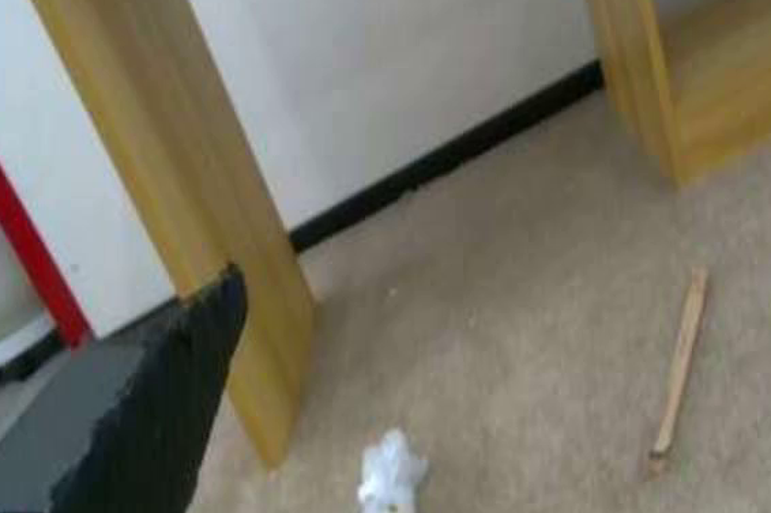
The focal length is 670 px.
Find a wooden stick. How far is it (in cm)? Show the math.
Pixel: (692, 312)
Endpoints: (654, 475), (702, 268)
Apparent size = sqrt((702 - 654)^2 + (475 - 268)^2) = 212 px
Real size: about 24.8 cm
Depth = focal length * real size / apparent size = 670 * 24.8 / 212 = 78.4 cm
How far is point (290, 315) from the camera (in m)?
1.15
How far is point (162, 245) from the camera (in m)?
0.83
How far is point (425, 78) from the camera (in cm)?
144.3
